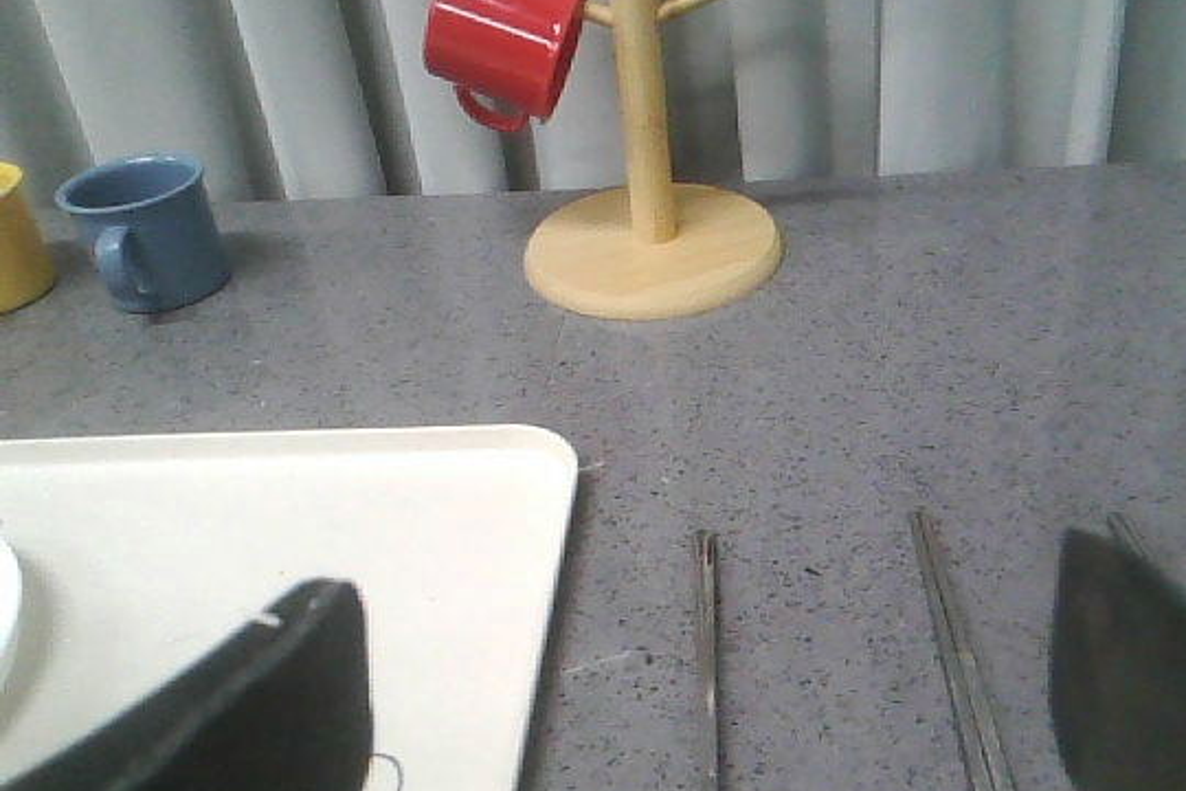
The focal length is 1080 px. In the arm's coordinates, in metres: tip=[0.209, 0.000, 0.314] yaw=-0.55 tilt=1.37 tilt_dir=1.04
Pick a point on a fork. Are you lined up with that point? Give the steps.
Fork: pixel (708, 730)
Spot straight below the gripper: below the image
Error right in the image ≈ -0.022 m
Error up in the image ≈ 0.153 m
Image right, in the arm's axes = (cos(yaw), sin(yaw)) = (cos(-0.55), sin(-0.55)) = (0.853, -0.523)
Image up, in the arm's axes = (-sin(yaw), cos(yaw)) = (0.523, 0.853)
Move = error right · image right + error up · image up = -0.022 · (0.853, -0.523) + 0.153 · (0.523, 0.853) = (0.061, 0.142) m
Goal = tip + move = (0.209, 0.000) + (0.061, 0.142) = (0.270, 0.142) m
Length of the move = √(0.061² + 0.142²) = 0.155 m
Lined up (within 0.02 m)? 0.155 ≥ 0.02, so no
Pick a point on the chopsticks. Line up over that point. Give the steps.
Chopsticks: pixel (967, 719)
Spot straight below the gripper: below the image
Error right in the image ≈ 0.062 m
Error up in the image ≈ 0.154 m
Image right, in the arm's axes = (cos(yaw), sin(yaw)) = (cos(-0.55), sin(-0.55)) = (0.853, -0.523)
Image up, in the arm's axes = (-sin(yaw), cos(yaw)) = (0.523, 0.853)
Move = error right · image right + error up · image up = 0.062 · (0.853, -0.523) + 0.154 · (0.523, 0.853) = (0.133, 0.099) m
Goal = tip + move = (0.209, 0.000) + (0.133, 0.099) = (0.342, 0.099) m
Length of the move = √(0.133² + 0.099²) = 0.166 m
Already lined up (within 0.02 m)? 0.166 ≥ 0.02, so no
